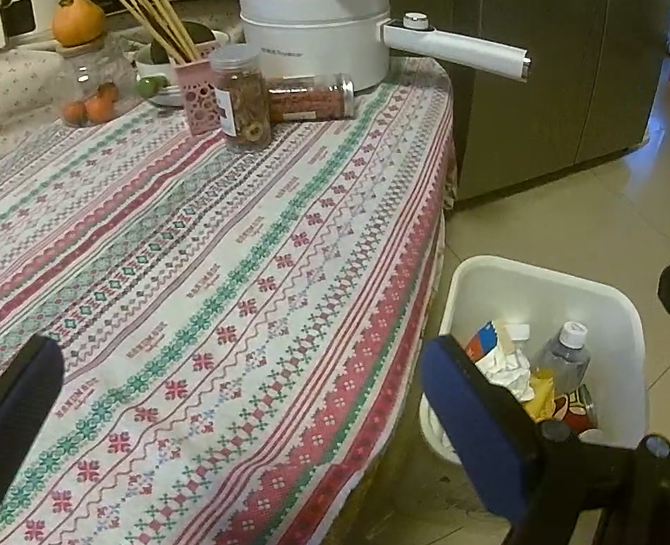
Question: I need to know which is nearer the camera, the surface at (1, 62) or the surface at (289, 255).
Answer: The surface at (289, 255).

Question: depth of the surface at (159, 20)
(in m)
Answer: 0.443 metres.

Question: Pick the nearer of the surface at (498, 528) and the surface at (296, 343).
Answer: The surface at (296, 343).

Question: camera to the surface at (309, 476) distance pls
(in m)
Answer: 0.223 metres.

